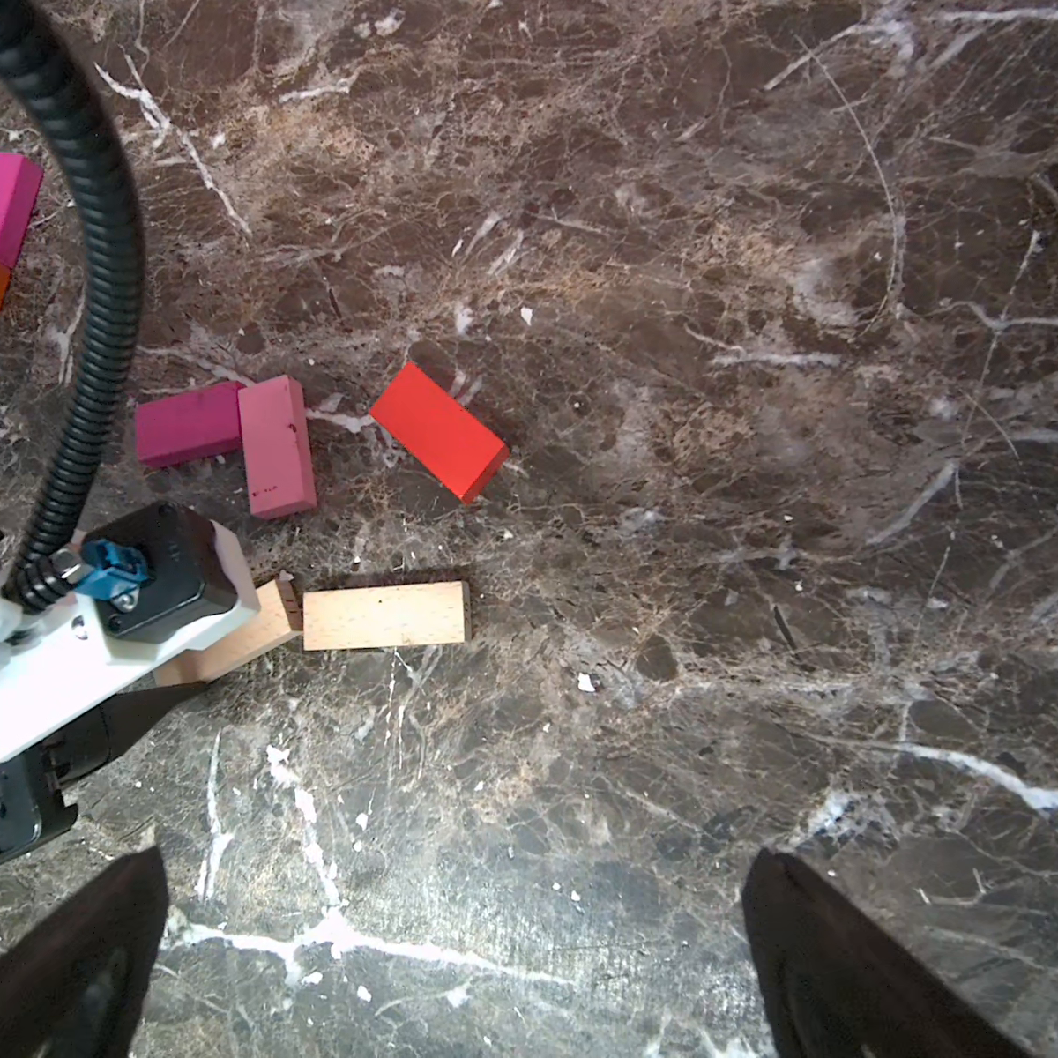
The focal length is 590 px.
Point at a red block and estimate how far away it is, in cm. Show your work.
Location: (431, 424)
Opposite edges: (388, 387), (490, 478)
Apparent size = sqrt((490 - 388)**2 + (478 - 387)**2) = 137 px
Actual size ~ 6.3 cm
Distance = focal length * actual size / apparent size = 590 * 6.3 / 137 = 27.1 cm
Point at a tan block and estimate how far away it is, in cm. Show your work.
Location: (413, 614)
Opposite edges: (304, 623), (466, 611)
Apparent size = sqrt((466 - 304)**2 + (623 - 611)**2) = 162 px
Actual size ~ 7.5 cm
Distance = focal length * actual size / apparent size = 590 * 7.5 / 162 = 27.3 cm
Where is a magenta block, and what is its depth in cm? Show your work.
Location: (189, 424)
Opposite edges: (183, 392), (198, 458)
Apparent size = sqrt((198 - 183)**2 + (458 - 392)**2) = 68 px
Actual size ~ 3.3 cm
Distance = focal length * actual size / apparent size = 590 * 3.3 / 68 = 28.6 cm
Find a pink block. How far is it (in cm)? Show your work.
Location: (272, 402)
Opposite edges: (267, 380), (285, 515)
Apparent size = sqrt((285 - 267)**2 + (515 - 380)**2) = 136 px
Actual size ~ 6.4 cm
Distance = focal length * actual size / apparent size = 590 * 6.4 / 136 = 27.8 cm
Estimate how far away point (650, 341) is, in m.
0.26
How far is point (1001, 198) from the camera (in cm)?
23.3
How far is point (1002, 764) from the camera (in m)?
0.21
